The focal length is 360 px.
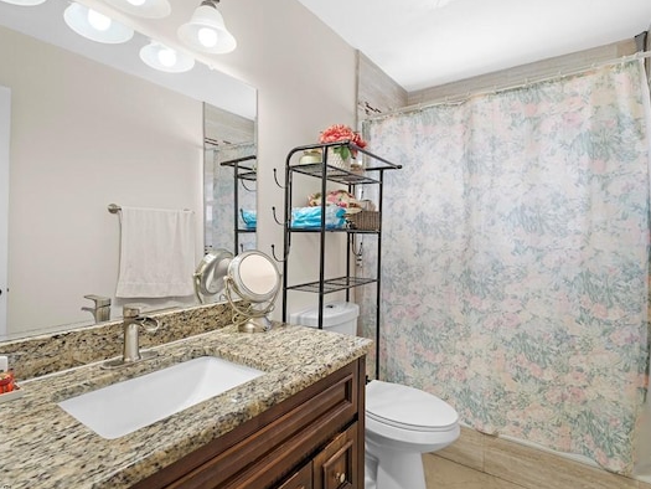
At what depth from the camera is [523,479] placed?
1.84m

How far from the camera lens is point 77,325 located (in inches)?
39.8

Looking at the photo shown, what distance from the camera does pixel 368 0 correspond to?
1.83 metres

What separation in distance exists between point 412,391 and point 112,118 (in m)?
1.64

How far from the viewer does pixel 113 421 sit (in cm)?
84

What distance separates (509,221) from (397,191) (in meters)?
0.65

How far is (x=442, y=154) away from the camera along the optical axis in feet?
6.75

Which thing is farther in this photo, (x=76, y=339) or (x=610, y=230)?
(x=610, y=230)

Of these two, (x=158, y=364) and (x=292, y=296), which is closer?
(x=158, y=364)

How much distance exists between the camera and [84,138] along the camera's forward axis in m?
1.03

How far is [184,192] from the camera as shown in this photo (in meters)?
1.29

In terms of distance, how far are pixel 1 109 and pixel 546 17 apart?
248 cm

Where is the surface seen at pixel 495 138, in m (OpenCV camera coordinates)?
(0.91, -0.57, 1.90)

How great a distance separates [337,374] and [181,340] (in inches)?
21.6

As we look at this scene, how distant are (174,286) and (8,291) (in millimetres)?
455

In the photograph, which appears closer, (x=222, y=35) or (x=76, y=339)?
(x=76, y=339)

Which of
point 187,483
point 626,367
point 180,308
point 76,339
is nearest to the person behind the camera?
point 187,483

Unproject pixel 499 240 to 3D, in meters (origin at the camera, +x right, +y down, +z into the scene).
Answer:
(0.92, -0.02, 1.89)

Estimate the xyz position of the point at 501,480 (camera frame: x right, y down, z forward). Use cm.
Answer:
(92, 123, 188)

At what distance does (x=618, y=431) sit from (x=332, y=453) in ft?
4.80

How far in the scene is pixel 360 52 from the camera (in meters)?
2.35

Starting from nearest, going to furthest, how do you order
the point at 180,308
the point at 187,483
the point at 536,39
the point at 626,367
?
the point at 187,483 < the point at 180,308 < the point at 626,367 < the point at 536,39

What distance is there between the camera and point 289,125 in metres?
1.83
